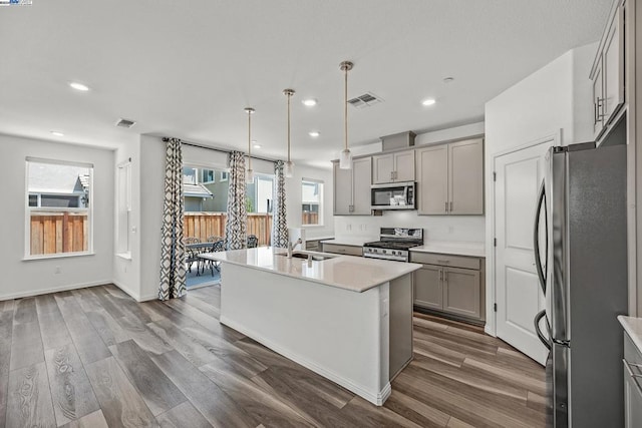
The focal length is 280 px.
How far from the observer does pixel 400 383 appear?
90.7 inches

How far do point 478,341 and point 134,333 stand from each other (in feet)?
12.7

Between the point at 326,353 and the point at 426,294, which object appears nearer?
the point at 326,353

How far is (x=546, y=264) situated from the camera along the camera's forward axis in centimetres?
168

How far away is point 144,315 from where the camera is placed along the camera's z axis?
12.7 ft

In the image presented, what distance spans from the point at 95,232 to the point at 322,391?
539cm

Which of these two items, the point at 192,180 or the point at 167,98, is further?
the point at 192,180

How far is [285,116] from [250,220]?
3.46 m

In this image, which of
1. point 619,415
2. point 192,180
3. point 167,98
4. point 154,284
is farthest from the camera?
point 192,180

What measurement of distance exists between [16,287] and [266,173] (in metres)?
4.57

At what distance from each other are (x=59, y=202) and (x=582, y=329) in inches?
276

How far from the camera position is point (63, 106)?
3.26 metres

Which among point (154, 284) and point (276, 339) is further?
point (154, 284)

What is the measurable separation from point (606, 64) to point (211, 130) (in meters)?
4.26

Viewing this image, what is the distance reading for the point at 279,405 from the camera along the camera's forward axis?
2064 mm

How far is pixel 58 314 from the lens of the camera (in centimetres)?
389

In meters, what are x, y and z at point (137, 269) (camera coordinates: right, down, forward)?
(-2.94, 0.88, 4.52)

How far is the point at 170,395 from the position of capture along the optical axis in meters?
2.19

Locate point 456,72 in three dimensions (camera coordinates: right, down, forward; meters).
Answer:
(1.23, -1.28, 2.55)

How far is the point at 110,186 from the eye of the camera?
5.47m

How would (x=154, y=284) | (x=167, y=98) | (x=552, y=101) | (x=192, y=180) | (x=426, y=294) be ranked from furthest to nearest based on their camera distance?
1. (x=192, y=180)
2. (x=154, y=284)
3. (x=426, y=294)
4. (x=167, y=98)
5. (x=552, y=101)

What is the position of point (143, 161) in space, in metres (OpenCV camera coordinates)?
(-2.83, -0.83, 4.50)

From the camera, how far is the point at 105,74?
99.9 inches
